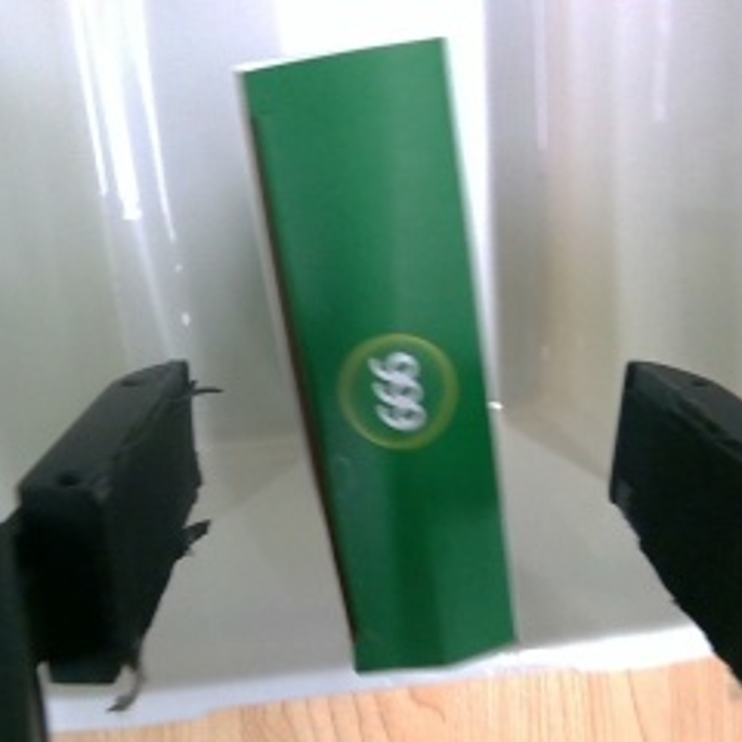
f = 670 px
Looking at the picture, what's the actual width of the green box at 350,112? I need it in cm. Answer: 2.7 cm.
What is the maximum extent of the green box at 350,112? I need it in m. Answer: 0.092 m.
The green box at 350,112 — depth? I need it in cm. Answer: 9.1 cm.
